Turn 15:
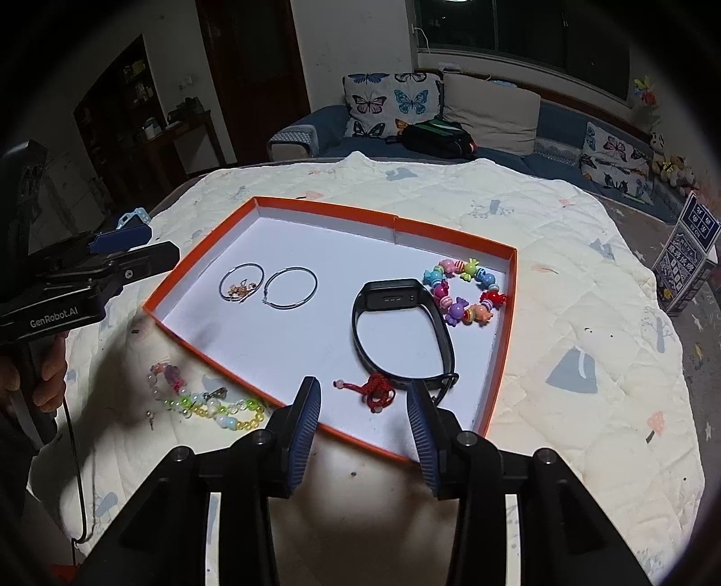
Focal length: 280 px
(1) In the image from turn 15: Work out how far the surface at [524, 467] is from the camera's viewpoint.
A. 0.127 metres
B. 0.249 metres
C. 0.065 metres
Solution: C
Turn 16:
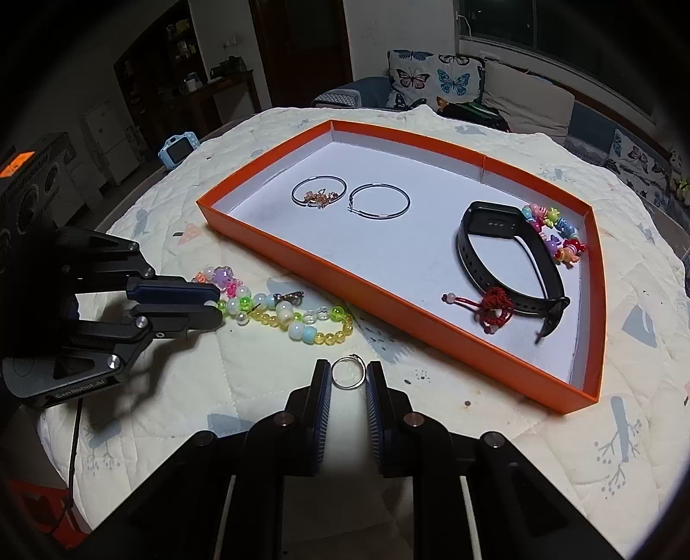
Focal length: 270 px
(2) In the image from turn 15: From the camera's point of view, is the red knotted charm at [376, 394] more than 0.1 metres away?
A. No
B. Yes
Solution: B
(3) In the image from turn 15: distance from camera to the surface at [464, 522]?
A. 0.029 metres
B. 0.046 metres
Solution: B
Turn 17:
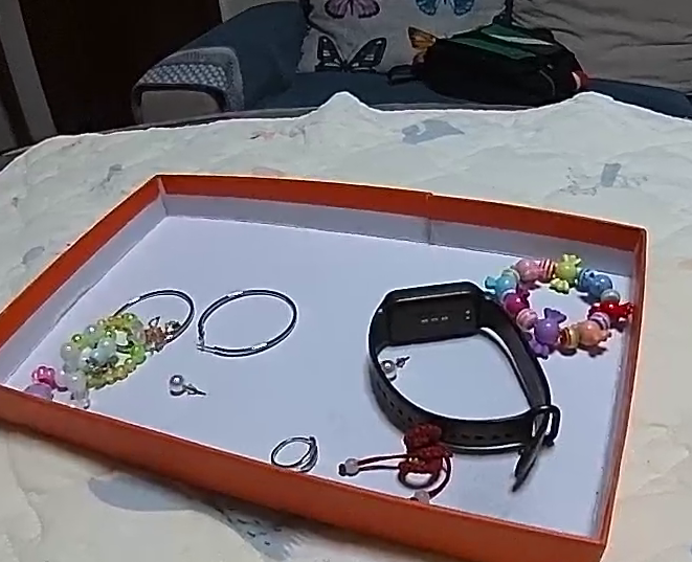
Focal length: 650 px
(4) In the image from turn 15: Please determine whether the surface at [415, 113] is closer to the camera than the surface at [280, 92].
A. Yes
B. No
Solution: A
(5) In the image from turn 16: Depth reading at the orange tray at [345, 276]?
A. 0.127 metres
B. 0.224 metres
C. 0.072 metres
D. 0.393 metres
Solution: A
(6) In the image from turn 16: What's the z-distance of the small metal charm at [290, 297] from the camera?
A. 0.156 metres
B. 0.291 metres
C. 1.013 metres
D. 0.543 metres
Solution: A
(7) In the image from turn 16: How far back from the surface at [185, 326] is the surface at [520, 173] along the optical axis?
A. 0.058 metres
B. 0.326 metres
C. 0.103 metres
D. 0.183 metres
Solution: A
